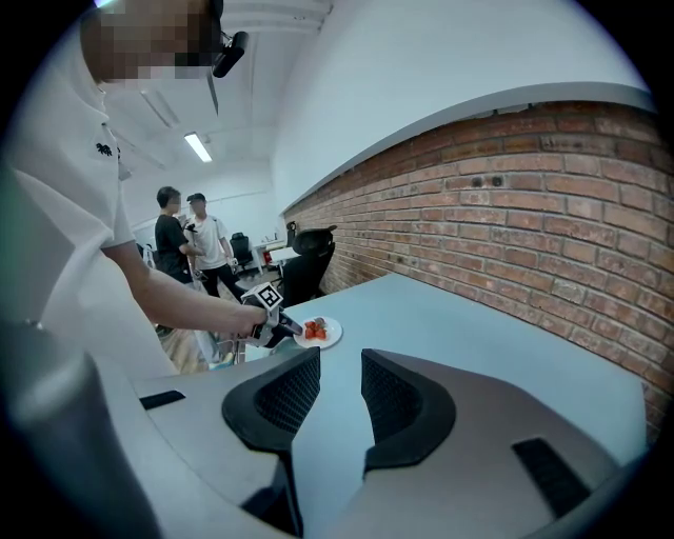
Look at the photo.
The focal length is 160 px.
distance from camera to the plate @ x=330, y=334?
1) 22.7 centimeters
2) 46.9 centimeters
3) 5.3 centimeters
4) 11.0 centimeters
2)
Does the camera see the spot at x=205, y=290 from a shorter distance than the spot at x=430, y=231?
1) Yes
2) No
2)
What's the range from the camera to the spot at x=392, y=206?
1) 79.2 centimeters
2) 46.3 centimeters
1)
